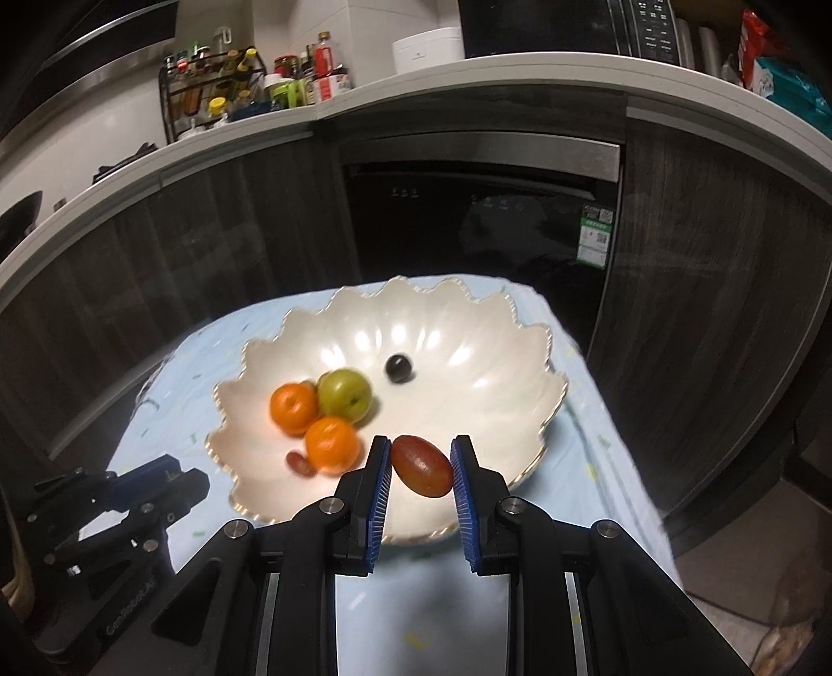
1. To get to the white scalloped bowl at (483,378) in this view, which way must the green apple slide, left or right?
right
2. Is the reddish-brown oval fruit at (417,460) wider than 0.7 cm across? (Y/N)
Y
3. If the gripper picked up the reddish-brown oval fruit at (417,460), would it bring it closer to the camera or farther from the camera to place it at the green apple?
farther
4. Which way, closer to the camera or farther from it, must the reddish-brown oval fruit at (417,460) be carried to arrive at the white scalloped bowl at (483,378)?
farther
